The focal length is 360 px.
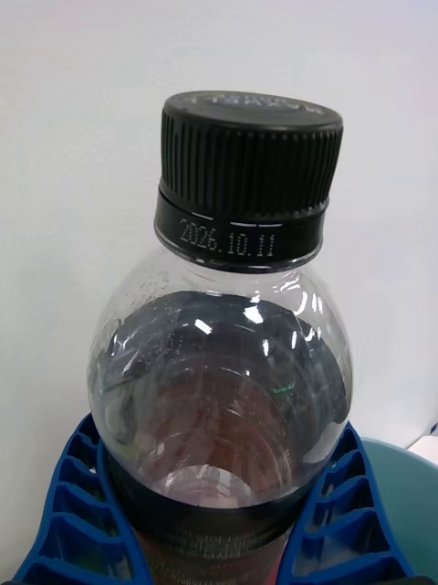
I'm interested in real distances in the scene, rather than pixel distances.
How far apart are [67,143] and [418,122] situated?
1.031 ft

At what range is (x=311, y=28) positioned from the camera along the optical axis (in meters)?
0.233

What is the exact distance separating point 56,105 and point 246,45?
0.391 feet

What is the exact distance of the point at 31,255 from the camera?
175 millimetres

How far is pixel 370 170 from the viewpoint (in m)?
0.309

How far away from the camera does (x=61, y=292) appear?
0.186 m

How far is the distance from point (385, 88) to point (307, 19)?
0.328ft

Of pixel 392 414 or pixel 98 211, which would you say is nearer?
pixel 98 211

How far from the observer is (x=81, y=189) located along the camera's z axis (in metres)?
0.180

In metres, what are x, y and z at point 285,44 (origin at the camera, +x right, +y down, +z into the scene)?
(0.043, -0.159, 0.226)

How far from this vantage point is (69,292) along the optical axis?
18.8cm

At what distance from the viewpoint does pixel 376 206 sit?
332 millimetres

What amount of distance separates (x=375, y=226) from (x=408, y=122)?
0.309 feet

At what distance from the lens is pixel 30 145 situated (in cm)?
16.5

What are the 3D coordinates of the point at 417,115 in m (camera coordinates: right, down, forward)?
(0.183, -0.163, 0.325)

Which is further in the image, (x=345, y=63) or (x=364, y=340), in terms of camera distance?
(x=364, y=340)

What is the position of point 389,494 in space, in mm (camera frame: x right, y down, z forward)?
(153, 179, 317)

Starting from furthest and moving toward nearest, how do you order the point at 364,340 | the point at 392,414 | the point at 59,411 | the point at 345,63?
the point at 392,414 → the point at 364,340 → the point at 345,63 → the point at 59,411

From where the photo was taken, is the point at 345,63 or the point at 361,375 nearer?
the point at 345,63

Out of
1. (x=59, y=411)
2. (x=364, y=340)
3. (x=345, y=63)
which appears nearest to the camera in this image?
(x=59, y=411)

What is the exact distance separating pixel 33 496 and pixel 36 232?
15.6cm

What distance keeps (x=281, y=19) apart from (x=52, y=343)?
236 mm

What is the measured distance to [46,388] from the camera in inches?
7.70
